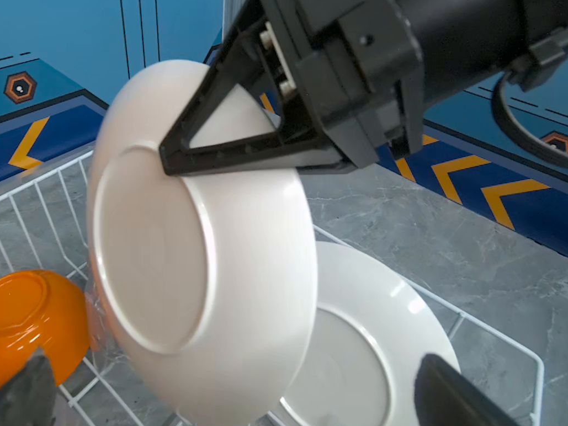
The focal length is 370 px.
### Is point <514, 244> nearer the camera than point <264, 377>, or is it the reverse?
Point <264, 377> is in front.

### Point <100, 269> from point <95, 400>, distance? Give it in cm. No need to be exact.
Close to 19 cm.

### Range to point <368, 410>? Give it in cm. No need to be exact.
Roughly 29 cm from the viewpoint.

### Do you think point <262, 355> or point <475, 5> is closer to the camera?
Point <475, 5> is closest.

